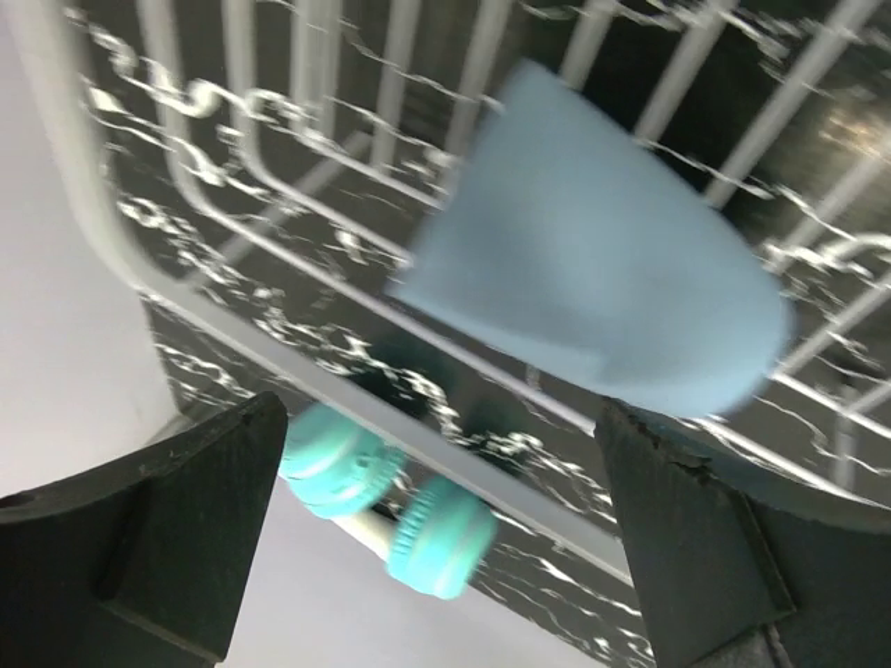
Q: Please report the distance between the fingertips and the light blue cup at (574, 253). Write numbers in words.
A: two inches
